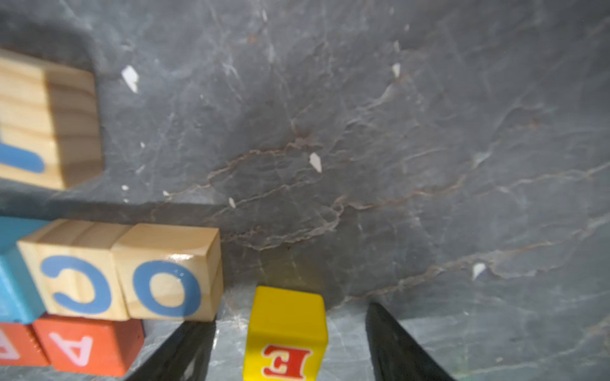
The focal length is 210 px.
the spot at column 365, row 333 depth value	4.0 in
distance camera to the spot at column 342, row 176	2.8 in
est. distance the spot at column 342, row 176 to the spot at column 260, row 118	1.3 in
